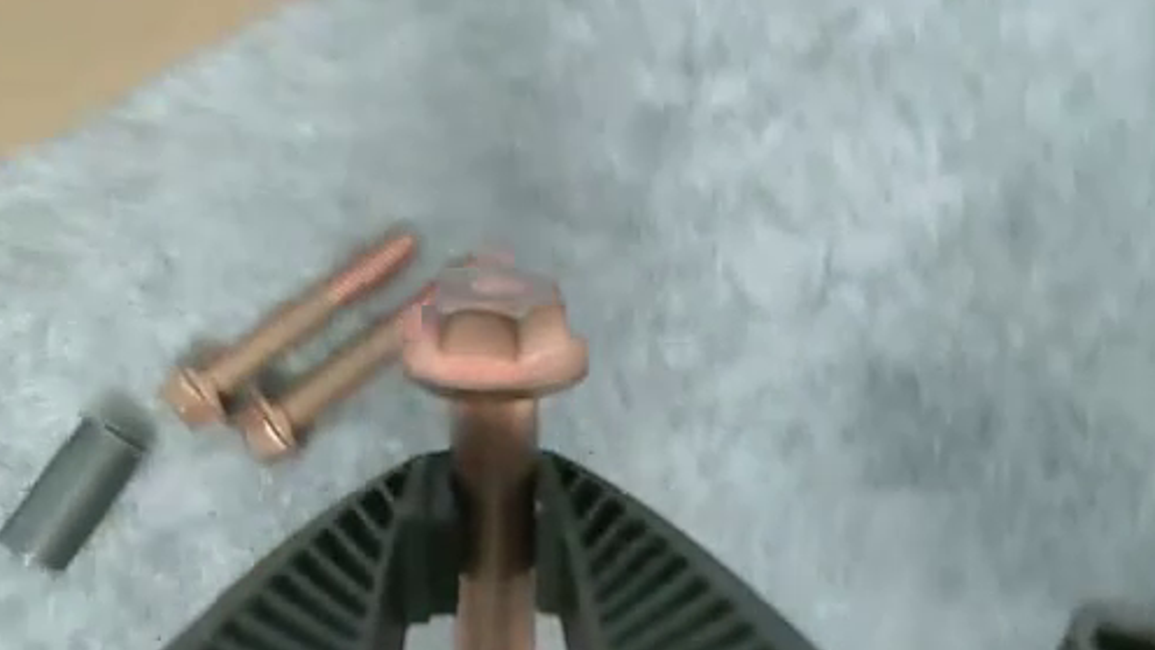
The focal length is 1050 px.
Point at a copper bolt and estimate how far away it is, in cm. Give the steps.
Location: (203, 387)
Endpoints: (177, 412), (393, 230)
Apparent span = sqrt((393 - 177)^2 + (412 - 230)^2) = 282 px
Actual span: about 7.2 cm
Depth = focal length * actual span / apparent span = 1050 * 7.2 / 282 = 26.8 cm
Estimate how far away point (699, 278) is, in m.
0.30
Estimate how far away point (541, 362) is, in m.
0.11
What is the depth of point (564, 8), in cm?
31.1
